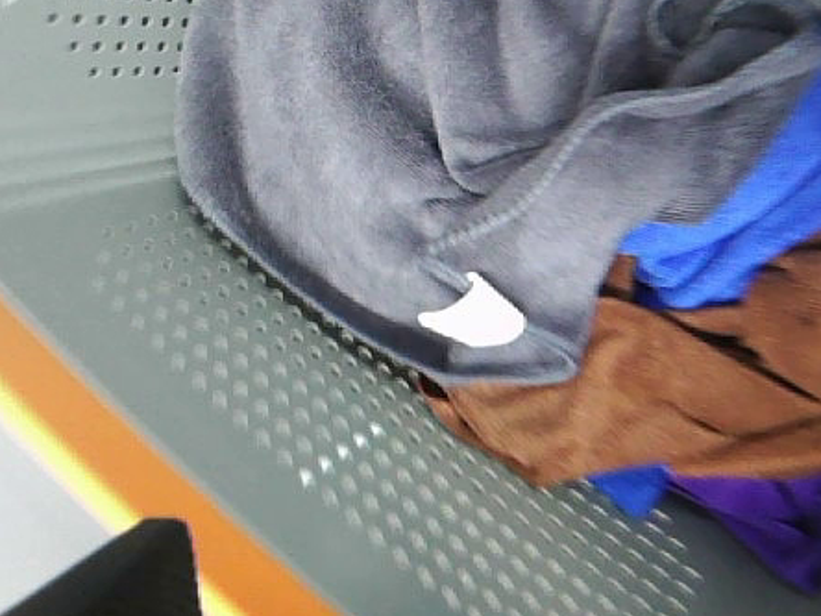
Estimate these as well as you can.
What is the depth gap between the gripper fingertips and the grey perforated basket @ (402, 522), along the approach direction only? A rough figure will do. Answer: 6 in.
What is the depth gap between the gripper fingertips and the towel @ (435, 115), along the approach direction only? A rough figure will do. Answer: 9 in.
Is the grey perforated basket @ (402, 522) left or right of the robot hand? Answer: Left.
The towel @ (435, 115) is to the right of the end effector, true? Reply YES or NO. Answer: NO.
